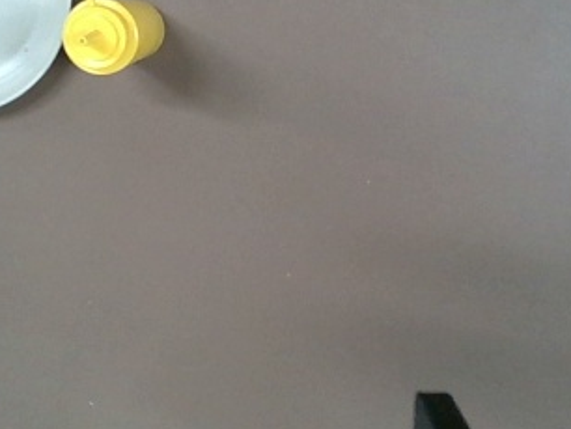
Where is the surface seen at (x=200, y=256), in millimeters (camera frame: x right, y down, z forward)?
(-73, 35, 624)

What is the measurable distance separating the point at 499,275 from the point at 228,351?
0.803 feet

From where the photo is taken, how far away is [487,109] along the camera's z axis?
1.961ft

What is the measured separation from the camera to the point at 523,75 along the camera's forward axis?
1.940ft

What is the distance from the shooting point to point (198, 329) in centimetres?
64.3

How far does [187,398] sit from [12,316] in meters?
0.17

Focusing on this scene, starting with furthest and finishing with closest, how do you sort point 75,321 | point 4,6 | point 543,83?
point 75,321, point 543,83, point 4,6

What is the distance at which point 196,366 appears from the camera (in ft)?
2.14

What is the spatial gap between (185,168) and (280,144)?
82 mm

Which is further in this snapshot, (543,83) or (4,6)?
(543,83)

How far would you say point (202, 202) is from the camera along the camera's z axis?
24.04 inches

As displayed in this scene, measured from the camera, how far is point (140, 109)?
1.925 feet

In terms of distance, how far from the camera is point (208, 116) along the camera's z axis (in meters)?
0.59

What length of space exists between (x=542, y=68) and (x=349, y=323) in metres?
0.27

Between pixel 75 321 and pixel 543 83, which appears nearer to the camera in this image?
pixel 543 83

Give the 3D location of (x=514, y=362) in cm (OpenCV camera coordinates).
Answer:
(20.2, 13.0, 66.3)

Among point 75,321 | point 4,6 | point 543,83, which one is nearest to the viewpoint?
point 4,6

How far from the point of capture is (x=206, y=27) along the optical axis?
57.0 centimetres

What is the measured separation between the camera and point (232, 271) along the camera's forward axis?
0.63m

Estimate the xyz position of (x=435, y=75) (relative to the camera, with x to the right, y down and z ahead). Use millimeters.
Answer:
(122, -114, 588)

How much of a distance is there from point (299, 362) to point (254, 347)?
4.2 cm

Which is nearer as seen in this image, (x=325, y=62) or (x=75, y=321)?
(x=325, y=62)

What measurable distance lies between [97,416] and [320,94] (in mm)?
351
